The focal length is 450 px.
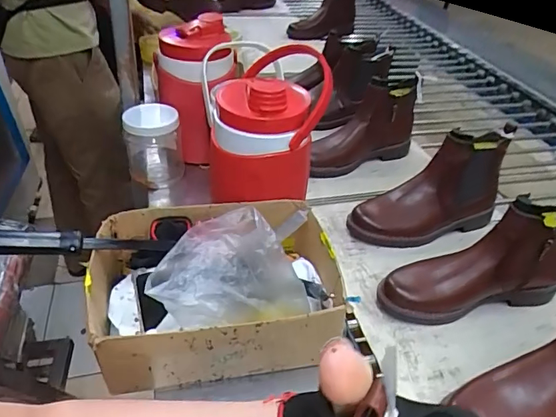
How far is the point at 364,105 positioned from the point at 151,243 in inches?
21.38

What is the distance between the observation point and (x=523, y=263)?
61.1cm

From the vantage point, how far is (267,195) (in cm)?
63.7

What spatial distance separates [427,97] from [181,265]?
93.3 cm

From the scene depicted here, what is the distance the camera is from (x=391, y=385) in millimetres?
174

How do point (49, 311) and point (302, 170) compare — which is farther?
point (49, 311)

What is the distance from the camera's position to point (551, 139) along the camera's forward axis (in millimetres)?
1087

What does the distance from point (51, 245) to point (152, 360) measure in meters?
0.179

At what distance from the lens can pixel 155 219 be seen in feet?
1.906

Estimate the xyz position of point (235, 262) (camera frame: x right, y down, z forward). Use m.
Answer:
(-0.045, 0.058, 0.481)

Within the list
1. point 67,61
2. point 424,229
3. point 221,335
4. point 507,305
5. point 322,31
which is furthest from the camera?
point 322,31

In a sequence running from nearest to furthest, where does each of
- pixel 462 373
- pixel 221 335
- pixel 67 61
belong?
pixel 221 335 < pixel 462 373 < pixel 67 61

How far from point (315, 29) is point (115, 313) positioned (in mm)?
1266

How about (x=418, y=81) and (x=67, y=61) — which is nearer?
(x=418, y=81)

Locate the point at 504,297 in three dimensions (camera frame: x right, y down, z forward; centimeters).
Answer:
(32.7, 12.8, 65.4)

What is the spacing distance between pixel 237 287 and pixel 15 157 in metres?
1.494

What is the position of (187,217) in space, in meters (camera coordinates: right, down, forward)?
(-0.119, 0.012, 0.593)

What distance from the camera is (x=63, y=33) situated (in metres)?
1.005

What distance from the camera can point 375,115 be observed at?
2.951 ft

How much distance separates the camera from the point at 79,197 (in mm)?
1258

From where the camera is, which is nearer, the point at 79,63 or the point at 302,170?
the point at 302,170

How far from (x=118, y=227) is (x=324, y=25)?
4.025 ft

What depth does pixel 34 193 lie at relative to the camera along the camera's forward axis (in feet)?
5.632
